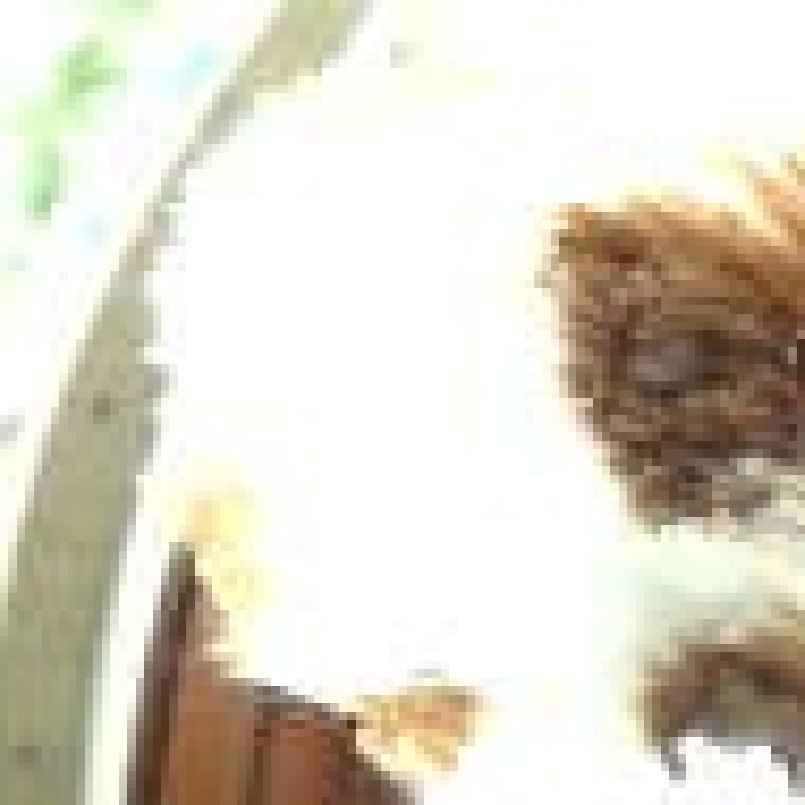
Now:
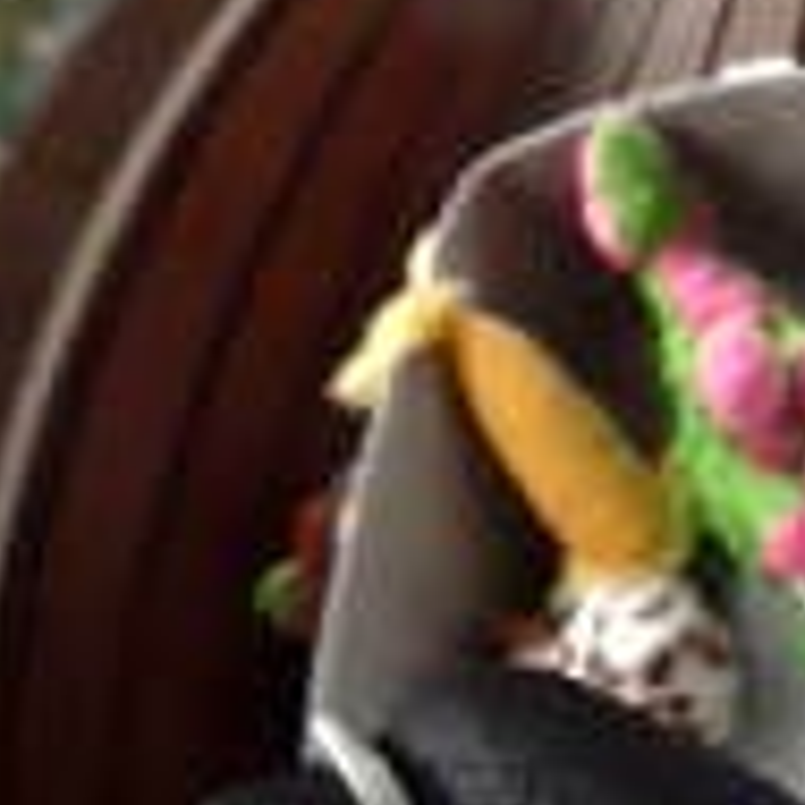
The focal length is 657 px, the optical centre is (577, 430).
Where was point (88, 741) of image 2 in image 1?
[213, 795]
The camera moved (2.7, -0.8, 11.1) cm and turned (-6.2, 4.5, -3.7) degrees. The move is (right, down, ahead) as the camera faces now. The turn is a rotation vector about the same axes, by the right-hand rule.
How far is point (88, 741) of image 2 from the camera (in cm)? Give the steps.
Match in image 1: (213, 795)
Lens distortion: too large to triangulate
Depth by eye ≈ 67.1 cm
